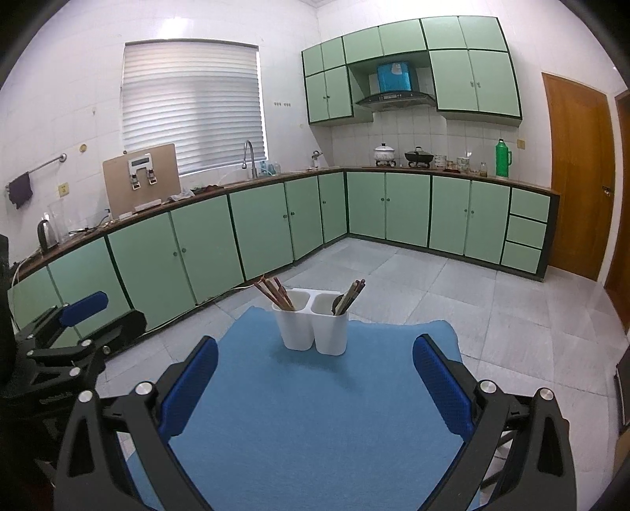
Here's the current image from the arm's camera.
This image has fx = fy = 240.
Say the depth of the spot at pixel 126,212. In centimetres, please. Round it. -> 115 centimetres, roughly.
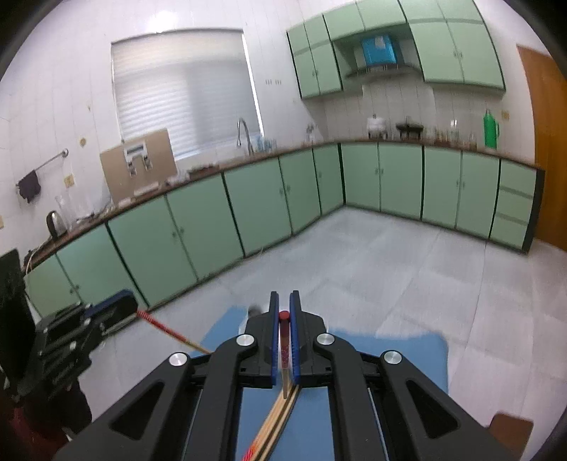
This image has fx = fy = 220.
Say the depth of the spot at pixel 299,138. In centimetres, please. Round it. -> 237 centimetres, roughly.
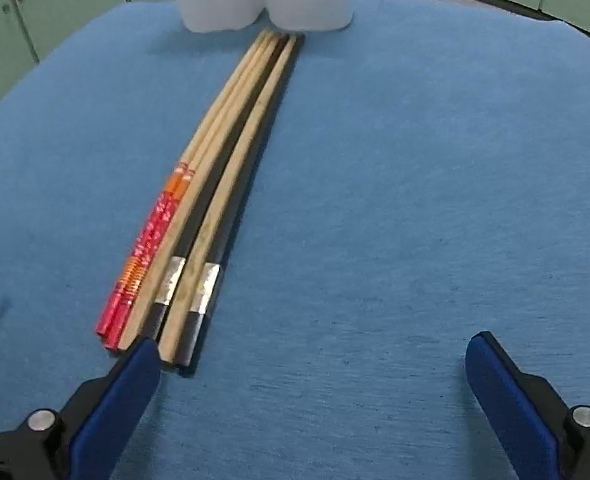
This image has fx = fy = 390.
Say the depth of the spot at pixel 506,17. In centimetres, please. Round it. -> 28 centimetres, roughly.
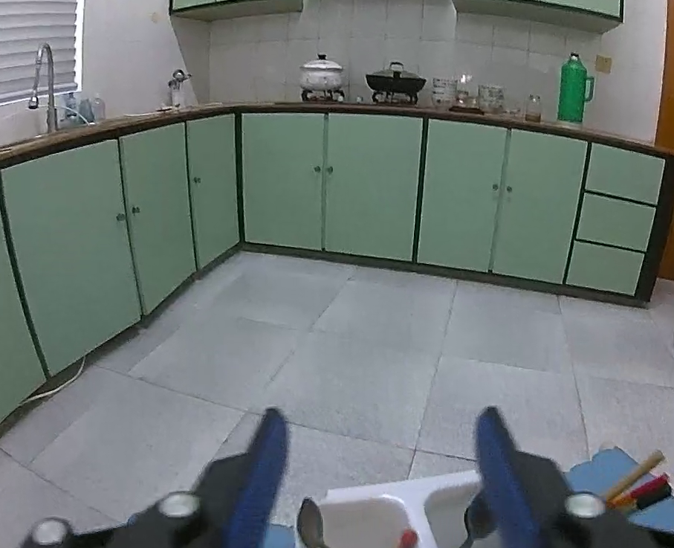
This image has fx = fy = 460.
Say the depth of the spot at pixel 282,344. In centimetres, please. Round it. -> 157 centimetres, roughly.
